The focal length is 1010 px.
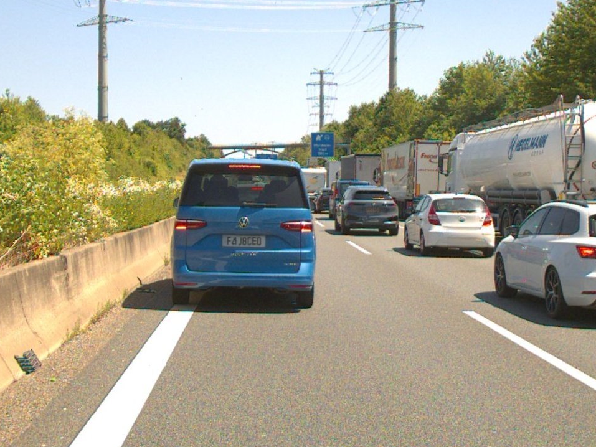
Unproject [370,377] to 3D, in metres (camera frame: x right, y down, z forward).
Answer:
(0.60, 1.21, 8.37)

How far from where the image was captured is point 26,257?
963 cm

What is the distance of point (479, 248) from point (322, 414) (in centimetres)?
1831

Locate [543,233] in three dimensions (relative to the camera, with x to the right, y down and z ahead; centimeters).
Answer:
(331, 12, 1371)

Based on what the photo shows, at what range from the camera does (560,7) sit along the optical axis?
6882 centimetres

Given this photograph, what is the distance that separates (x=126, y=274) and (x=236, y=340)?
4.96 metres

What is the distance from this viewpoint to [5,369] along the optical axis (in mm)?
7567

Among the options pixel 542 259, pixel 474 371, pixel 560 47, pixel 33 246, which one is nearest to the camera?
pixel 474 371

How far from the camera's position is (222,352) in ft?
30.8

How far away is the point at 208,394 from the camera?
7.66 m

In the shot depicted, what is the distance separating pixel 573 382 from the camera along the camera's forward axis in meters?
8.29

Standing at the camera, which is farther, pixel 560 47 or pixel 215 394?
pixel 560 47

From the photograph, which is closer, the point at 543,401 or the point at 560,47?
the point at 543,401

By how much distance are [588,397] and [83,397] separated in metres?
3.78

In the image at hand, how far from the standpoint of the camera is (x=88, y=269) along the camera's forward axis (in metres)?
11.8

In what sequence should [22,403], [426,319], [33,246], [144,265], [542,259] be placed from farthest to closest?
1. [144,265]
2. [542,259]
3. [426,319]
4. [33,246]
5. [22,403]

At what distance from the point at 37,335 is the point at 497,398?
3.94 m

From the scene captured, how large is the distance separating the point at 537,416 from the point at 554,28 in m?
67.4

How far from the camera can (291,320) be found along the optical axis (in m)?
11.8

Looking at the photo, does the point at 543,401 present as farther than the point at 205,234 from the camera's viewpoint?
No

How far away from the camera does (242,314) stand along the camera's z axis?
12.4 meters

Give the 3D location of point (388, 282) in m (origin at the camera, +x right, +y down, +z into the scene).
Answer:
(1.54, 0.95, 17.17)

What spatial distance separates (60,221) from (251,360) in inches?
117
